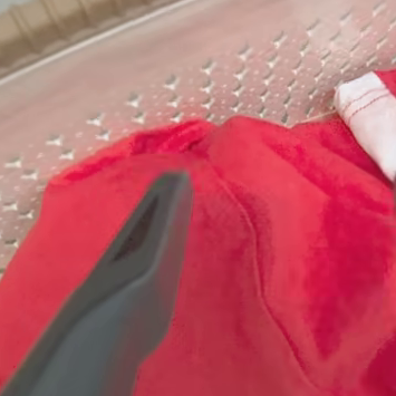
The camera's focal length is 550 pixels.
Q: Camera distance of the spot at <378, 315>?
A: around 15.2cm
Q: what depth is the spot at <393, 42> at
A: around 19.9cm
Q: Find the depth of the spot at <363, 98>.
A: around 20.8cm
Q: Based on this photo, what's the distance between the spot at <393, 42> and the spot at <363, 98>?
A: around 2.5cm
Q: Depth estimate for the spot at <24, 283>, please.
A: around 20.1cm
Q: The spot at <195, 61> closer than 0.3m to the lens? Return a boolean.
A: true
